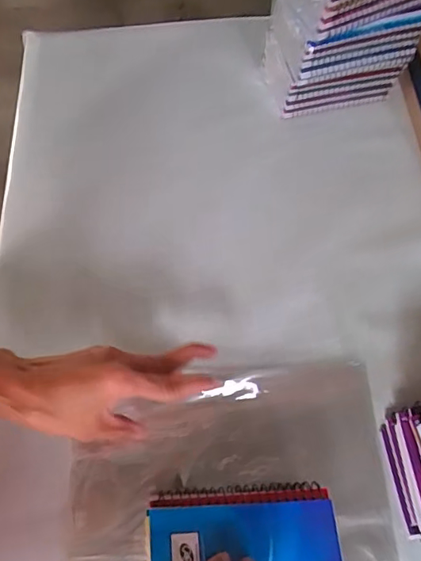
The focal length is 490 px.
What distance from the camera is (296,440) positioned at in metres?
0.434

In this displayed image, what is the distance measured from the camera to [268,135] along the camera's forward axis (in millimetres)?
600

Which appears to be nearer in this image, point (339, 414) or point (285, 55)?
point (339, 414)

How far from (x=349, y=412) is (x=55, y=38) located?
601 mm

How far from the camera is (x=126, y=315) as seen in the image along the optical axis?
47.7cm

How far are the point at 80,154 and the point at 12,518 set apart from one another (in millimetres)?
385

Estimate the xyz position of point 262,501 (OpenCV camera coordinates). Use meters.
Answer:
(0.037, 0.160, 0.360)

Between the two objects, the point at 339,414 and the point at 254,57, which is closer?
the point at 339,414

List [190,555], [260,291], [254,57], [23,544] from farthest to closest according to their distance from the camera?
[254,57], [260,291], [23,544], [190,555]

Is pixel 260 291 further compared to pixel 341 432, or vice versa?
pixel 260 291

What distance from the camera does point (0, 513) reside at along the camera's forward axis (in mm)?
393

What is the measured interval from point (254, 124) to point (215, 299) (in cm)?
25.1

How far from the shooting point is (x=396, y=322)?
0.496m

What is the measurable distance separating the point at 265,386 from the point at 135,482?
14.2cm

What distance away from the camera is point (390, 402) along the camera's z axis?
1.490ft

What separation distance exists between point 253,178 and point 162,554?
400 millimetres

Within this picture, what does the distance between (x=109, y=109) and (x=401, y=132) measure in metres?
0.355

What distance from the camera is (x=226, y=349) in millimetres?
462

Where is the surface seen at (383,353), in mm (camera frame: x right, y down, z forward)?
(163, 69, 478)

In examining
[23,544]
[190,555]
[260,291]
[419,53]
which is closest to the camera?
[190,555]

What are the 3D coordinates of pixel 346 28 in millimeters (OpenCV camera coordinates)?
(135, -253, 491)

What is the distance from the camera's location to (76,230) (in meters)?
0.508

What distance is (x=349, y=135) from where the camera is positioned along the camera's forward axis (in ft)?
1.954
